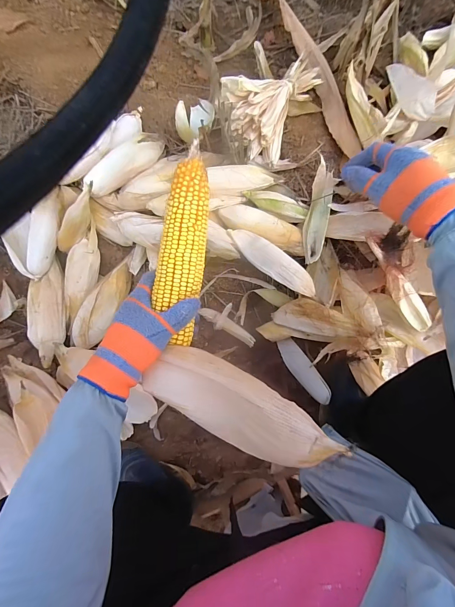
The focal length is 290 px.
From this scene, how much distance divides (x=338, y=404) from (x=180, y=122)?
29.40 inches

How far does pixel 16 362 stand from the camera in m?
0.66

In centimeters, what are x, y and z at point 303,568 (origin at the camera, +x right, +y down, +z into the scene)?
(5.3, 18.5, 20.0)

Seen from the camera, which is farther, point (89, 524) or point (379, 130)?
point (379, 130)

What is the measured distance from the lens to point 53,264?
72.1 centimetres

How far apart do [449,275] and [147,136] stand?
69.3cm

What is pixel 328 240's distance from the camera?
69.0 centimetres

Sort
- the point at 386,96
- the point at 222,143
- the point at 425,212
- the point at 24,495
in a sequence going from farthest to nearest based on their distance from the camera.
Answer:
the point at 386,96 > the point at 222,143 > the point at 425,212 > the point at 24,495

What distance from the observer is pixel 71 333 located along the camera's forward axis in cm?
71.8

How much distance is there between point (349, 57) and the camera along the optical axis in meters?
0.69

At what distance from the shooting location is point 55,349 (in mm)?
653

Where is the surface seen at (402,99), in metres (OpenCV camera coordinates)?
(0.431, -0.505, 0.708)

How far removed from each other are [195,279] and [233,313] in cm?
40.7

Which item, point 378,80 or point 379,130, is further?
point 378,80

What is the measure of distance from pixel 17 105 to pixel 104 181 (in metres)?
0.36

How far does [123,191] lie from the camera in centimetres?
71.6

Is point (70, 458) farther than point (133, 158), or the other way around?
point (133, 158)

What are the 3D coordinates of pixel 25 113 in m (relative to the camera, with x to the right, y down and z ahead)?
(-0.533, -0.503, 0.758)

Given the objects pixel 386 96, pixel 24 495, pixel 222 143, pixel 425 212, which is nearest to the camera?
pixel 24 495

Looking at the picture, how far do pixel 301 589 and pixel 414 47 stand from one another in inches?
42.88

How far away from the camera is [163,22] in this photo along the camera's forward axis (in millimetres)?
828

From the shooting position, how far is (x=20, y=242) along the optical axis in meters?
0.68

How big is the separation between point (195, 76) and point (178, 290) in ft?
2.56
